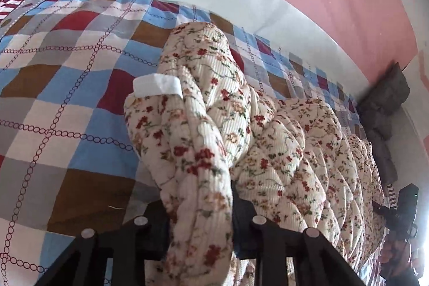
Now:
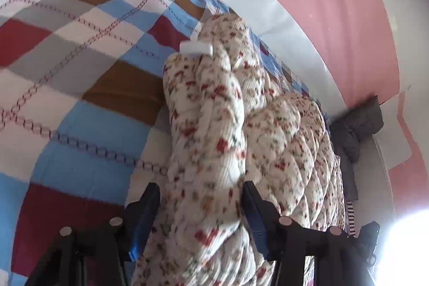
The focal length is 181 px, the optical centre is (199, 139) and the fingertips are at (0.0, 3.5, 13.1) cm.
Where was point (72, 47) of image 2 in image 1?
[24, 170]
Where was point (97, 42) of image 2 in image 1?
[44, 152]
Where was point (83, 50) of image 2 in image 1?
[34, 169]
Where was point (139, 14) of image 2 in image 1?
[88, 79]
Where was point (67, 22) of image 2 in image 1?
[14, 136]
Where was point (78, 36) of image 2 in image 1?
[26, 152]
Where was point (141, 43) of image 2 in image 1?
[91, 129]
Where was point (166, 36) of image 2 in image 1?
[121, 98]
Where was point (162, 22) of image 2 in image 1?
[116, 79]
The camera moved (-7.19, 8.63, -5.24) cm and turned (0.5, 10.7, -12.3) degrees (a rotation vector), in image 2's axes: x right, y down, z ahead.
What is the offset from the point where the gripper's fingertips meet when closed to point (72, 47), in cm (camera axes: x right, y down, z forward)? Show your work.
Match in image 1: (24, 170)
Lens distortion: too large to triangulate
Estimated depth ≈ 13.6 cm
Right of the camera ≈ -13.1 cm
Down from the camera ≈ -9.5 cm
From the fingertips = (right, down, depth) - fingertips = (-13.1, -9.5, 13.6) - (0.0, 3.5, 13.1) = (-13.1, -13.0, 0.5) cm
Between the fingers? no
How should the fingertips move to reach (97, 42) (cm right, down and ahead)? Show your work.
Match in image 1: (44, 152)
Lens distortion: too large to triangulate
Estimated depth ≈ 15.9 cm
Right of the camera ≈ -11.5 cm
Down from the camera ≈ -10.9 cm
From the fingertips = (right, down, depth) - fingertips = (-11.5, -10.9, 15.9) - (0.0, 3.5, 13.1) = (-11.5, -14.4, 2.8) cm
Between the fingers? no
